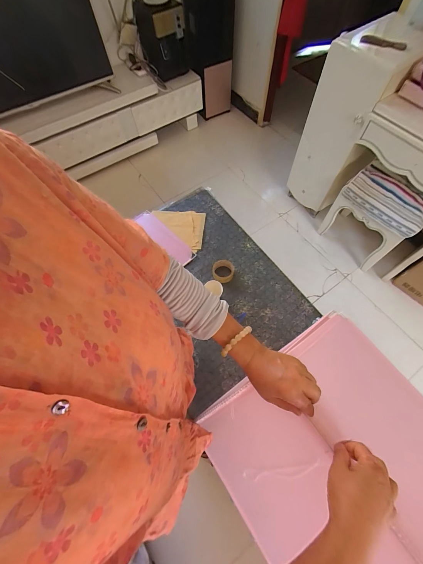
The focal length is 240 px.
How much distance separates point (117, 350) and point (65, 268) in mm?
77

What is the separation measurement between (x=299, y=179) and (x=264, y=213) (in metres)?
0.317

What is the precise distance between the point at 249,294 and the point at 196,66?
6.192ft

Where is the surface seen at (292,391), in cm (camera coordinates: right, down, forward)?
(11.7, 15.7, 33.0)

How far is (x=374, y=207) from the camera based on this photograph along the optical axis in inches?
48.42

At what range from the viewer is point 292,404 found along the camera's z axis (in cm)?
33.7

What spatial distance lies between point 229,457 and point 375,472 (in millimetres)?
341

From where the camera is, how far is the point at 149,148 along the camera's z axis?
2.065m

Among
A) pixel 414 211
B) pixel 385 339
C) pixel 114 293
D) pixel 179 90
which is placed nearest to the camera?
pixel 114 293

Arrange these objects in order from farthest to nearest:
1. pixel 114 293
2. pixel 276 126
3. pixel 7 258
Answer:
pixel 276 126 > pixel 114 293 > pixel 7 258

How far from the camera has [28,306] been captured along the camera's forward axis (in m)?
0.155

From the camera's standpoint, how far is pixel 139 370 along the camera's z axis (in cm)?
21.2

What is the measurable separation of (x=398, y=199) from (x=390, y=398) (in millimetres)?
1113

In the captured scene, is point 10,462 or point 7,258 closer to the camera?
point 10,462

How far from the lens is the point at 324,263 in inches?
60.05

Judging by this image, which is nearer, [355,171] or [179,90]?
[355,171]

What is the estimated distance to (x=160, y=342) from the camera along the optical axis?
0.233 meters

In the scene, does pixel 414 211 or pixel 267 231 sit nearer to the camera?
pixel 414 211

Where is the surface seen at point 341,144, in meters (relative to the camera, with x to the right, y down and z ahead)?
(0.697, -0.727, 1.253)

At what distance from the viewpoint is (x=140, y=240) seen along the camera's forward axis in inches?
11.27

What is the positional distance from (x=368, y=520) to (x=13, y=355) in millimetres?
361

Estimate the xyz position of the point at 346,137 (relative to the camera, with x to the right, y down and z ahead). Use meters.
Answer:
(0.695, -0.736, 1.205)

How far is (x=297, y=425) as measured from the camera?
0.369 m
